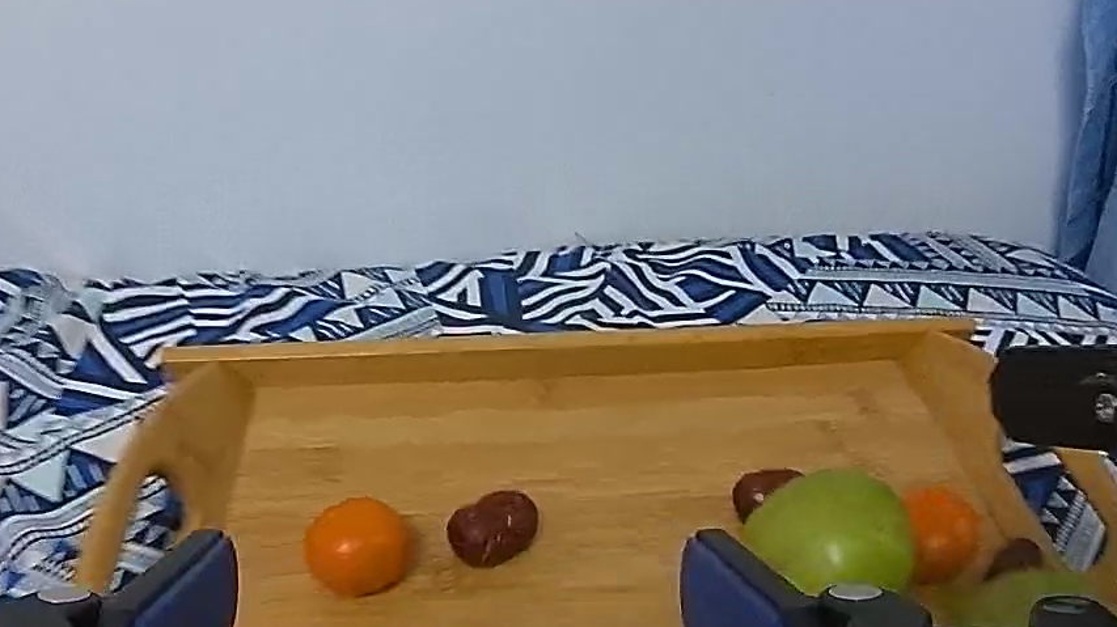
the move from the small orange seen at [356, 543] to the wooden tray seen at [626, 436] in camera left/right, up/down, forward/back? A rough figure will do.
Right by 101 mm, up by 25 mm and forward by 77 mm.
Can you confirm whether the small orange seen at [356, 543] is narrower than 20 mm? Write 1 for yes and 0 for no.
0
